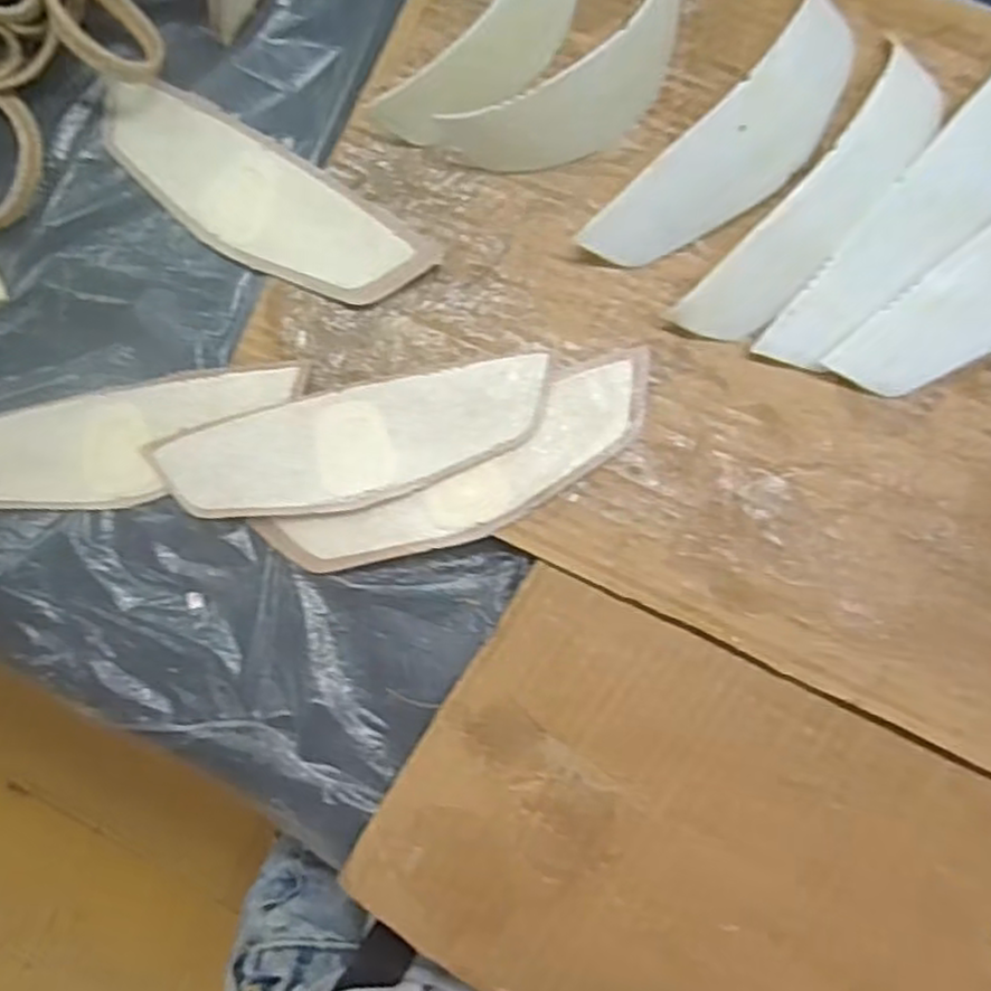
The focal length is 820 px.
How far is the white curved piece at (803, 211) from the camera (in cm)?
32.9
